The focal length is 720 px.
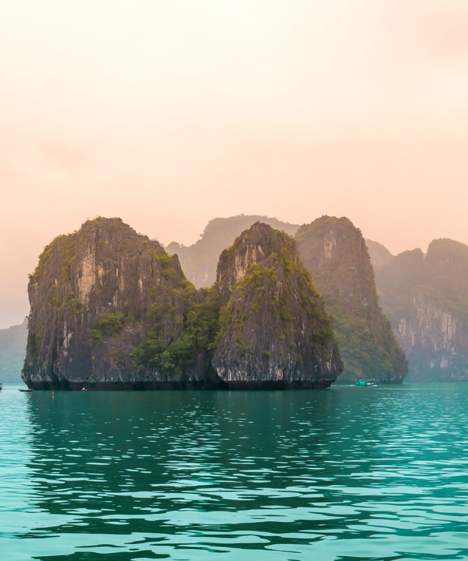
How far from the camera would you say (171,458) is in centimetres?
3216

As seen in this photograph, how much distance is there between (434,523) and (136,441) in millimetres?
23546

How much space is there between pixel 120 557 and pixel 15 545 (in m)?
2.92

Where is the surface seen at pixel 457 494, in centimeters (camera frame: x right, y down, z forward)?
(705, 677, 2291)

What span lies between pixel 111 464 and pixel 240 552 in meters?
15.5

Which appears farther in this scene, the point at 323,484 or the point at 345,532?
the point at 323,484

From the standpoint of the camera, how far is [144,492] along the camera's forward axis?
23.3 metres

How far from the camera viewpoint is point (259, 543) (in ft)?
54.2

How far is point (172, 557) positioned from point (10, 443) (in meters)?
26.7

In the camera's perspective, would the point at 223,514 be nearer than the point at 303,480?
Yes

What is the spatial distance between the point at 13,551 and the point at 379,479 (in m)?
14.2

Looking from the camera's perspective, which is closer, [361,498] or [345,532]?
[345,532]

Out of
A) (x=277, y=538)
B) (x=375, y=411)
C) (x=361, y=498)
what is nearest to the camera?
(x=277, y=538)

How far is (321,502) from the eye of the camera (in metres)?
21.6

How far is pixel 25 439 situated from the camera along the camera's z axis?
42.2 metres

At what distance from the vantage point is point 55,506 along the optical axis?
69.5ft

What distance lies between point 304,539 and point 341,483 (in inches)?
344

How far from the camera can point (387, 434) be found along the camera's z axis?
44.2 m

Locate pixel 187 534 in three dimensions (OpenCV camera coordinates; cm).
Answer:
(-112, 612, 1748)

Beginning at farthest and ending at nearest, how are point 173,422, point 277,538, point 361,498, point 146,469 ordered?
point 173,422
point 146,469
point 361,498
point 277,538

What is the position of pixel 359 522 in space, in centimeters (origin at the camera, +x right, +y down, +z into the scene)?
(323, 624, 1870)

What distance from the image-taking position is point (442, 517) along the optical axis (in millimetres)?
19375

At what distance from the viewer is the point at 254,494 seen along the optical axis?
22.7 m
